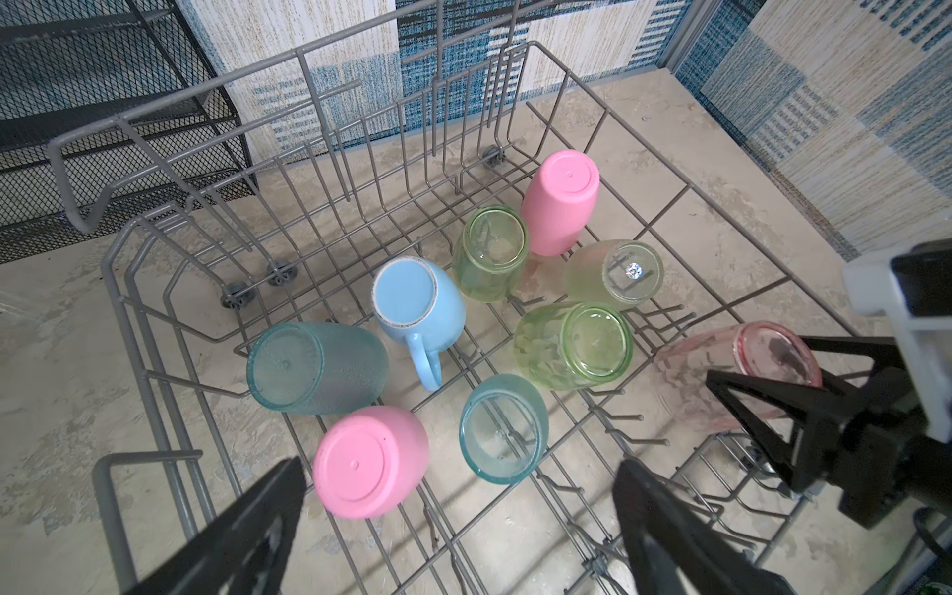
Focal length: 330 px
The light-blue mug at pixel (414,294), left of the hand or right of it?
Left.
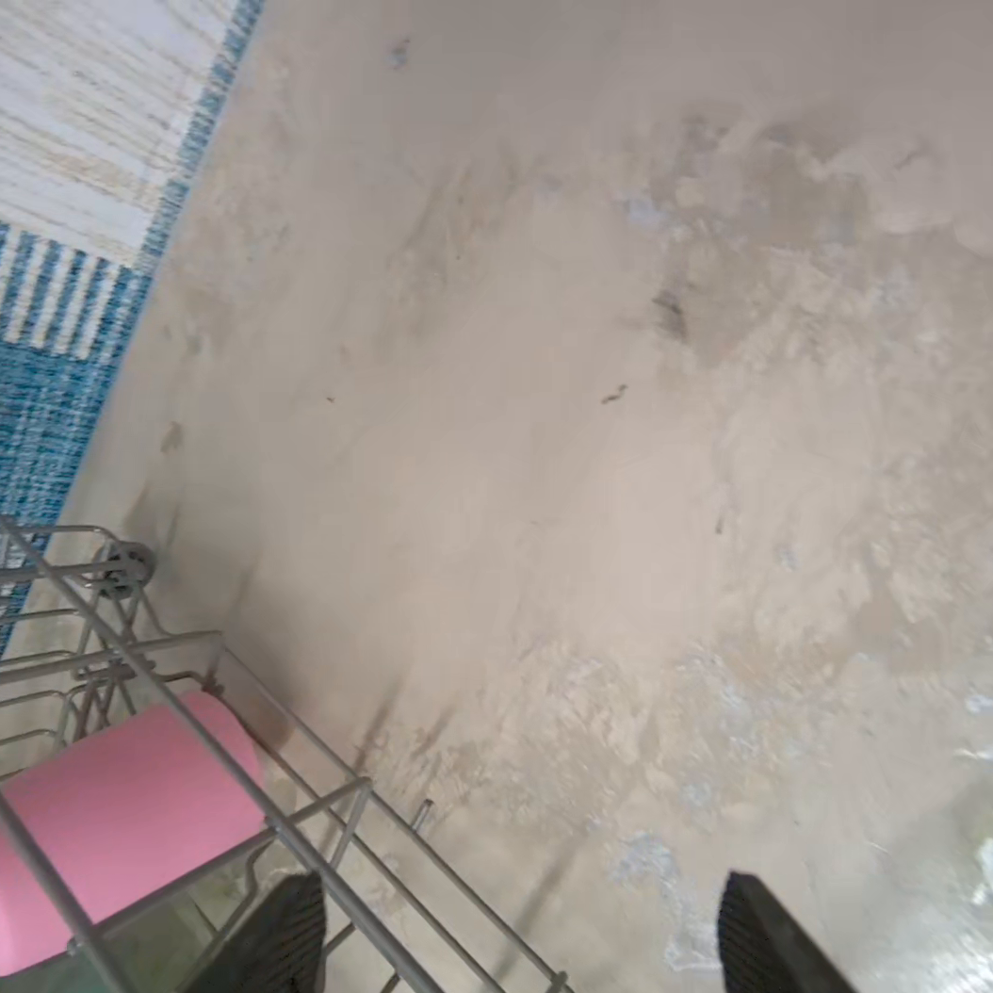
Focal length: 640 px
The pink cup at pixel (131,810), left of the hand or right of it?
Left.
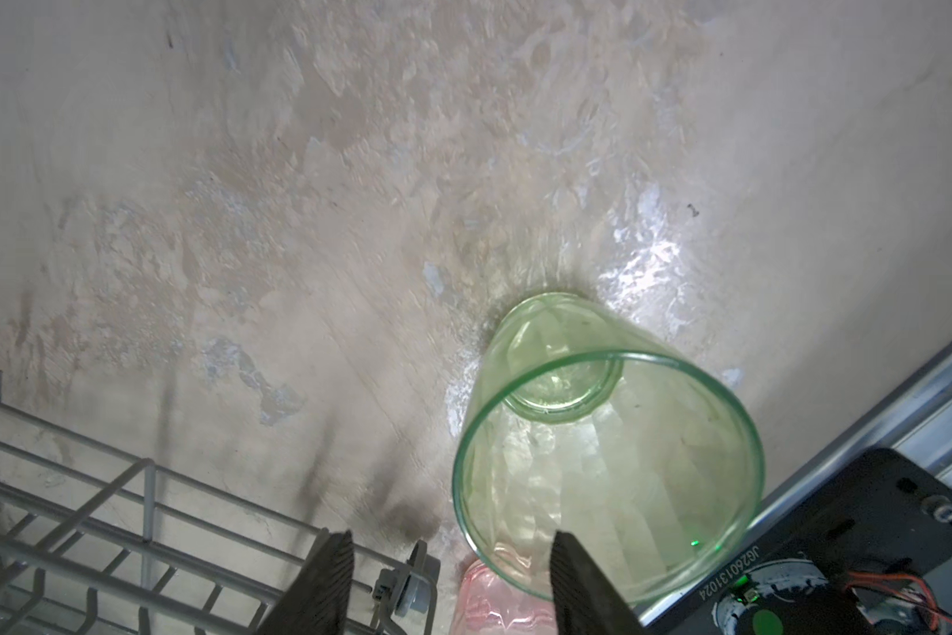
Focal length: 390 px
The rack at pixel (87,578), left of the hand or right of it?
Left.
